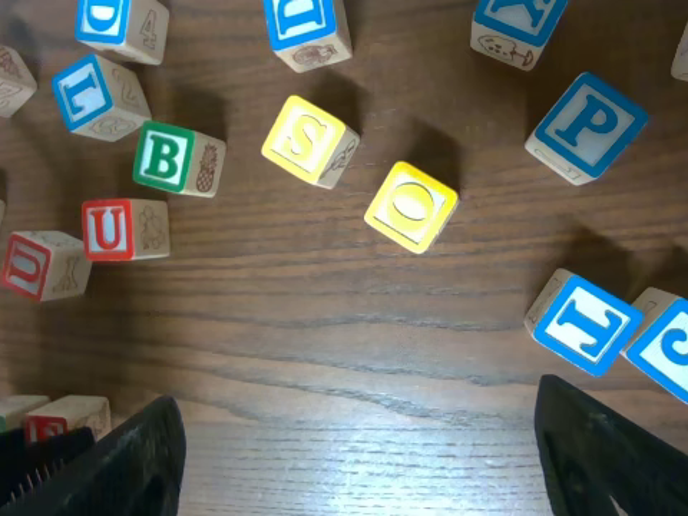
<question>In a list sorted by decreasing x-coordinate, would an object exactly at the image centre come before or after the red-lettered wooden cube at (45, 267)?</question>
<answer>before</answer>
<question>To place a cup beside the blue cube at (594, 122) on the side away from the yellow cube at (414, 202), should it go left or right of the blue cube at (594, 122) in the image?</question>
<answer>right</answer>
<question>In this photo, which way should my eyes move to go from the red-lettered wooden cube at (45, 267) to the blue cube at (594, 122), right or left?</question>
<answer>right</answer>
